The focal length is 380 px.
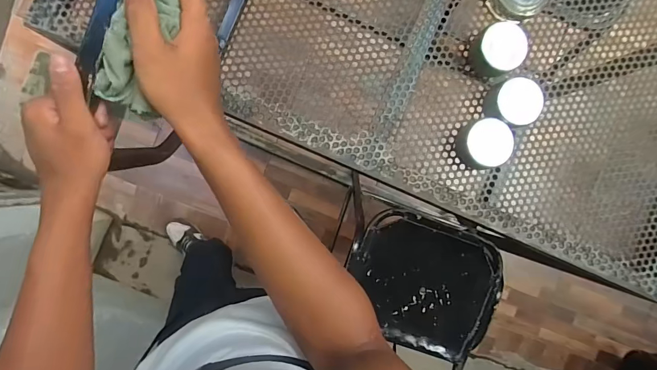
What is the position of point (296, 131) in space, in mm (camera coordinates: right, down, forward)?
(-53, -90, 629)

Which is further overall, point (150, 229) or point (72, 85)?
point (150, 229)

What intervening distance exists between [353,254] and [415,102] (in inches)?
16.63

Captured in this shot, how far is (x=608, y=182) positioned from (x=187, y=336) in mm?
702

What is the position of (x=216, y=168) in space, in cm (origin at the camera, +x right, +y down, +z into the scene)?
(-9.3, -1.4, 31.5)

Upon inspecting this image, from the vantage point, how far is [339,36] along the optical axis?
0.637 meters

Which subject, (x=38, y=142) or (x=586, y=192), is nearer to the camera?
(x=38, y=142)

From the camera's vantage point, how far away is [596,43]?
2.156 feet

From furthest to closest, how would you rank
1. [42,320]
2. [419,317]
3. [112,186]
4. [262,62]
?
[112,186], [419,317], [262,62], [42,320]

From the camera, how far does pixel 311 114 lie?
63.1 centimetres

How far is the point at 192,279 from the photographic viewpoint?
1179 mm

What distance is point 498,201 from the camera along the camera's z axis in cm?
64.7

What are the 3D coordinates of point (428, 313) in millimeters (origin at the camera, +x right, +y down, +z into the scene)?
(251, 320, 941)

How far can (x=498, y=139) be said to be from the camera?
0.607 meters

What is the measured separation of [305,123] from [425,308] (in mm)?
584

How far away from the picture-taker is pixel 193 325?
1.412 feet

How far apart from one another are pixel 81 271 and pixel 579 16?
32.31 inches

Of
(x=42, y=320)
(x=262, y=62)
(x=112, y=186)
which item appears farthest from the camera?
(x=112, y=186)

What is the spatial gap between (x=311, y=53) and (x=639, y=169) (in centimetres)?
61.1

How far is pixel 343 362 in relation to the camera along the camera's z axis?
0.324 meters

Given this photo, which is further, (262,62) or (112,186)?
(112,186)

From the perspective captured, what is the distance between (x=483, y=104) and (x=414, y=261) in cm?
44.0

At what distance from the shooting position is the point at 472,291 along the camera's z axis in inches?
36.58
